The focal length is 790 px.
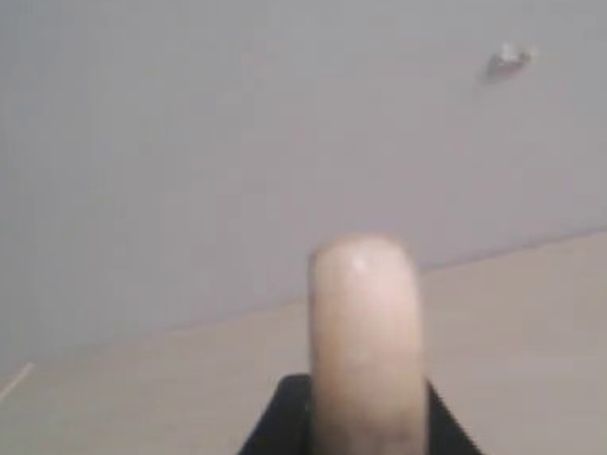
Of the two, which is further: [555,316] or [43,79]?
[43,79]

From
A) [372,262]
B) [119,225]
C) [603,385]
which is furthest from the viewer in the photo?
[119,225]

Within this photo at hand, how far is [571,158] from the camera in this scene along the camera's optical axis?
0.46m

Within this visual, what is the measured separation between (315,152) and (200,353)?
191mm

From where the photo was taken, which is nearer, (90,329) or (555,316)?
(555,316)

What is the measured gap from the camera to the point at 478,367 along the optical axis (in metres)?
0.42

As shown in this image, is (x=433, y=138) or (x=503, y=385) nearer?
(x=503, y=385)

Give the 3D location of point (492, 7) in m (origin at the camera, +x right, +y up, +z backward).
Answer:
(0.106, 0.123, -0.434)

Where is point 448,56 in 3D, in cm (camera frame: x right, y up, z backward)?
(8.5, 10.1, -45.8)

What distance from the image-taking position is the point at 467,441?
95 mm

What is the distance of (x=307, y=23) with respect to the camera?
48.0 cm

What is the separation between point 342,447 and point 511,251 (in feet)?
1.49

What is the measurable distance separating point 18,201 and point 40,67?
0.13m

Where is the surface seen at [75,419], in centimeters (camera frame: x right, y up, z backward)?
(-17.3, -14.6, -61.6)

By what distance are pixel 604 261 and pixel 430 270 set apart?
0.412 ft

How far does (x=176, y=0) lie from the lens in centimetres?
50.5

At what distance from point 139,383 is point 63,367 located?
0.14 meters

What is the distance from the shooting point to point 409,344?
0.268ft

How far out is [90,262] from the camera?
0.66 metres

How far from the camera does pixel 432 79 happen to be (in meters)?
0.47

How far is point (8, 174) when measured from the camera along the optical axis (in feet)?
2.11

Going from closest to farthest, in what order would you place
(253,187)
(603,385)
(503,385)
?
(603,385)
(503,385)
(253,187)

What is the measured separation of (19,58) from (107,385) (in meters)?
0.26
